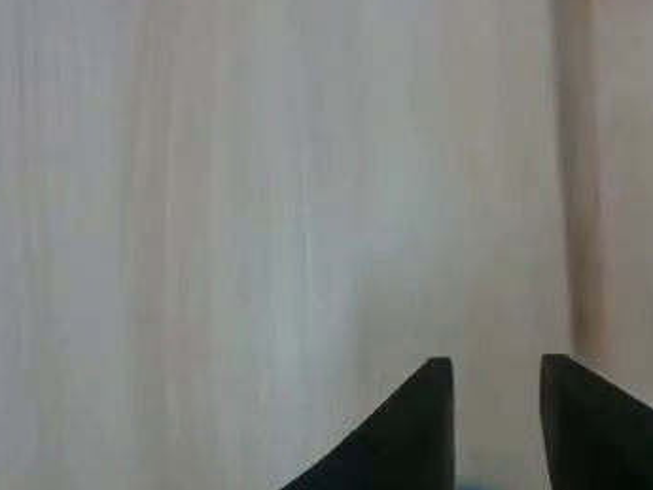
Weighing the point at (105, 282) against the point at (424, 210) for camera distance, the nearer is the point at (424, 210).
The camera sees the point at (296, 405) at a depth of 202 mm.
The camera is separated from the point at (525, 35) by 185 mm.
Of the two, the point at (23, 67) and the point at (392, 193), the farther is the point at (23, 67).
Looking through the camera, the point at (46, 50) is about 265 mm away.
